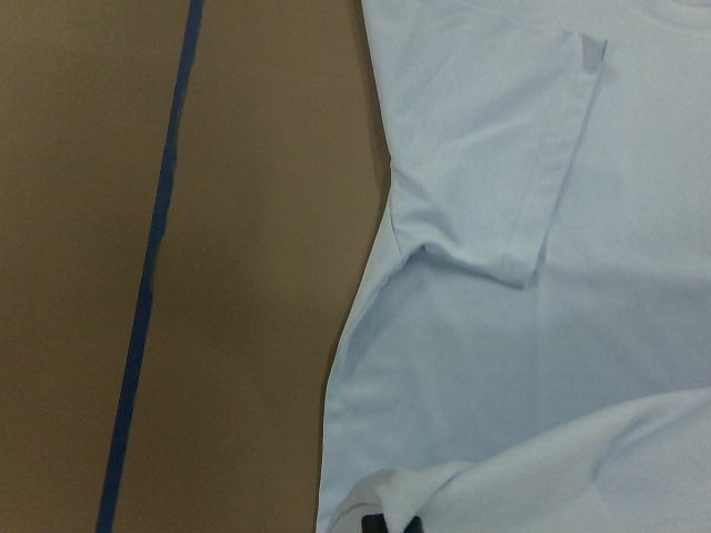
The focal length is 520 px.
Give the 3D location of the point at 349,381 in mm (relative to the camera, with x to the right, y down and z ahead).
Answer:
(-4, 72, 335)

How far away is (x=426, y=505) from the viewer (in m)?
0.18

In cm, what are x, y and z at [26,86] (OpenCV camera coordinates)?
(-22.5, -12.5, 35.0)

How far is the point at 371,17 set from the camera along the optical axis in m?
0.36

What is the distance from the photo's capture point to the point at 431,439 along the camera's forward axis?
1.089ft

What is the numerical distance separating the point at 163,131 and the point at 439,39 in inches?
7.90

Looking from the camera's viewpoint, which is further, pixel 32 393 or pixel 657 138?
pixel 657 138

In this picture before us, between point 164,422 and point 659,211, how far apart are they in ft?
1.17

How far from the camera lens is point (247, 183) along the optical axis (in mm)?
348

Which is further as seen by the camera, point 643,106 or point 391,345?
point 643,106

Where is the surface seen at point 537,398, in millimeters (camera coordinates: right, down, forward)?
(118, 84, 337)

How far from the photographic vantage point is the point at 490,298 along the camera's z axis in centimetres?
34.4

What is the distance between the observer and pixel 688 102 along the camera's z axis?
36.3 centimetres

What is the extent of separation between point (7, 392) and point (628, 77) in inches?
18.39

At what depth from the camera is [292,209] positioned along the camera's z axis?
1.136 feet

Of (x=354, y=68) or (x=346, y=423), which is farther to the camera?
(x=354, y=68)

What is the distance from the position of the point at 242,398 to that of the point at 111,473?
93 millimetres

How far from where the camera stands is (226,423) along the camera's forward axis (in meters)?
0.33

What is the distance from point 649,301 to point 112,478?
0.37 meters

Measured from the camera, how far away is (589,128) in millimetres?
359
